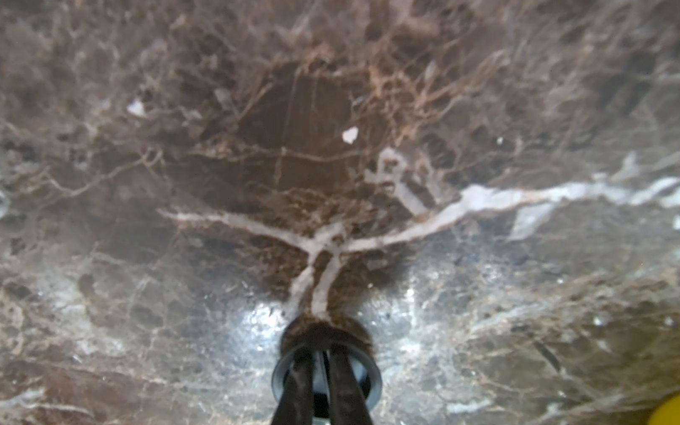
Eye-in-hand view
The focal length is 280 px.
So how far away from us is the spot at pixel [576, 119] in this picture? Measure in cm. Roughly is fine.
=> 8
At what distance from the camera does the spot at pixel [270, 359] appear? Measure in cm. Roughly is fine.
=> 10
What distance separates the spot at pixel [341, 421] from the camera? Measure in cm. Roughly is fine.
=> 7
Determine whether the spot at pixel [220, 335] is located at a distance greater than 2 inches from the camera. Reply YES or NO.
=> YES.
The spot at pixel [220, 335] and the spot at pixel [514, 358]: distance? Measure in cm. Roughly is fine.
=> 10
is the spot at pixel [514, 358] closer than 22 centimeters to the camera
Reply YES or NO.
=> YES.
